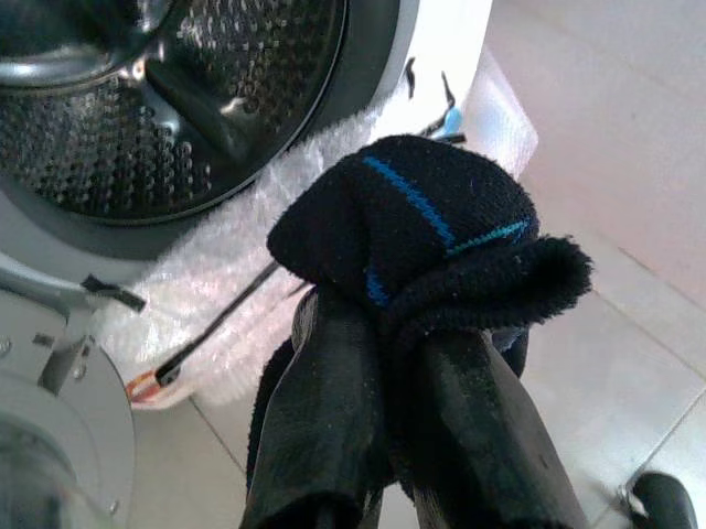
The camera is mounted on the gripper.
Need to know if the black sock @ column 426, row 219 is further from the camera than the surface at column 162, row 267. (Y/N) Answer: N
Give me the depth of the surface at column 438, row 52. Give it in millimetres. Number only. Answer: 421
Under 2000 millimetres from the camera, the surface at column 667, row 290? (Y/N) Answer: Y
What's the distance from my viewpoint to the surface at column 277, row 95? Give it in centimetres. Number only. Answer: 48.7
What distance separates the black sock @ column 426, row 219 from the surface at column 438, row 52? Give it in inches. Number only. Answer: 16.1
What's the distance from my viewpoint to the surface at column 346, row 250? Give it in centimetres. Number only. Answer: 7.7
